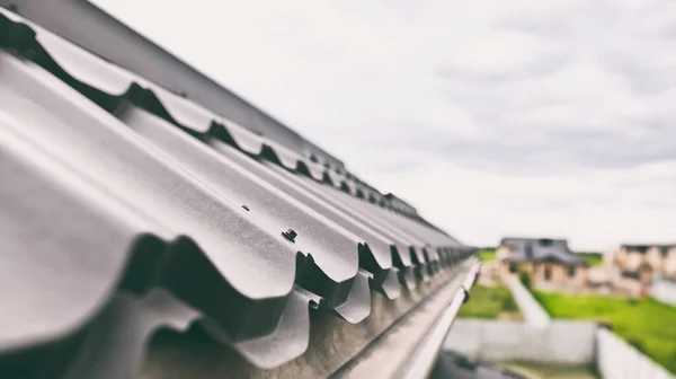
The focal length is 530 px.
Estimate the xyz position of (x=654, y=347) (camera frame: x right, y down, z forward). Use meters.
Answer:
(10.97, 5.50, 18.50)

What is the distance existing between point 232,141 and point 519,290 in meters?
34.2

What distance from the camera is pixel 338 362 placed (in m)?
1.50

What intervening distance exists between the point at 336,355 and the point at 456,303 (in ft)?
5.58

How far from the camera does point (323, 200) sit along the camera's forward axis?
2.67 meters

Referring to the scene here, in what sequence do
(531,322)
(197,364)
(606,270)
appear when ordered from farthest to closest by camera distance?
(606,270)
(531,322)
(197,364)

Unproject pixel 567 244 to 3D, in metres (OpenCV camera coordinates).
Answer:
(25.08, 5.98, 58.28)

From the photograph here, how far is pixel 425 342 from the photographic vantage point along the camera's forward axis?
214 cm

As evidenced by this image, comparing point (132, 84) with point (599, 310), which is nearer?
point (132, 84)

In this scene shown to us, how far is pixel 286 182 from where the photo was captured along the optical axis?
242 centimetres

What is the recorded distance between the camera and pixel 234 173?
73.4 inches

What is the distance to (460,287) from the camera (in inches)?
171

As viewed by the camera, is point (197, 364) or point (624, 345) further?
point (624, 345)

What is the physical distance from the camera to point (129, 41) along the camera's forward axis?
10.3ft

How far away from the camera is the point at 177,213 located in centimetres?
106

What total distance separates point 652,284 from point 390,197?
4708 cm

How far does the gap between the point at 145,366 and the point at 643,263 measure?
59.7m

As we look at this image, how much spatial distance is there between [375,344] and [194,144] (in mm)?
980

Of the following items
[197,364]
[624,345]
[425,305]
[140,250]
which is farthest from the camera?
[624,345]

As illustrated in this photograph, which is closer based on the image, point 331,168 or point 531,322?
point 331,168

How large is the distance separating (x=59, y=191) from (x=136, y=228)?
147 millimetres

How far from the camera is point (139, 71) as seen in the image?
3.21 metres

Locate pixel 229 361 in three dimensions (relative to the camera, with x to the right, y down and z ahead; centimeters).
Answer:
(-20, 31, 97)
